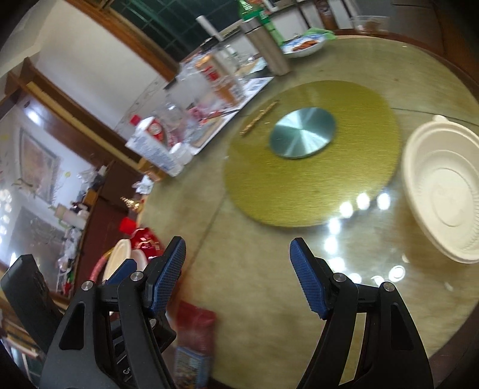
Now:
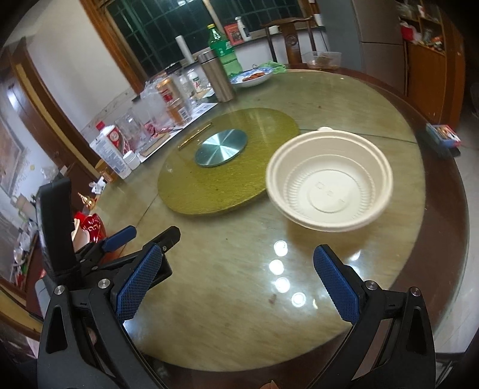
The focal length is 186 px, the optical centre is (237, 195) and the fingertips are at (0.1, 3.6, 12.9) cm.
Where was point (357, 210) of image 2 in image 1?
[473, 223]
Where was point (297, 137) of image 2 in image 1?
[422, 127]
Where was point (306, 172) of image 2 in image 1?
[425, 171]
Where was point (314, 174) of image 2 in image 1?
[432, 173]
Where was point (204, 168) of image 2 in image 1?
[287, 160]
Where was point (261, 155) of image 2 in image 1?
[360, 143]
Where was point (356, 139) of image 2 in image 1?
[469, 134]
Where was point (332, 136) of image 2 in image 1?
[449, 129]
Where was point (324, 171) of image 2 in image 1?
[442, 170]
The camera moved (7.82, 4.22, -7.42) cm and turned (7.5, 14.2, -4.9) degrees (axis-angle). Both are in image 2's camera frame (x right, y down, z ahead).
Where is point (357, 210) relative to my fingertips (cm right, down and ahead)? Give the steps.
In image 1: (473, 223)
Lens distortion: too large to triangulate
Estimated depth ≈ 18.7 cm
Right of the camera ≈ 14.3 cm
Down from the camera ≈ 1.8 cm
From the fingertips = (right, down, depth) - fingertips = (14.3, 1.8, 18.7) - (0.1, 3.6, 12.9) = (14.2, -1.8, 5.8) cm
Is that point where the fingertips would close? no
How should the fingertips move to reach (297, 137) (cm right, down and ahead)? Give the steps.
In image 1: (422, 127)
Lens distortion: too large to triangulate
Estimated depth ≈ 23.3 cm
Right of the camera ≈ 8.2 cm
Down from the camera ≈ -7.9 cm
From the fingertips = (right, down, depth) - fingertips = (8.2, -7.9, 23.3) - (0.1, 3.6, 12.9) = (8.1, -11.5, 10.4) cm
Is that point where the fingertips would close? no
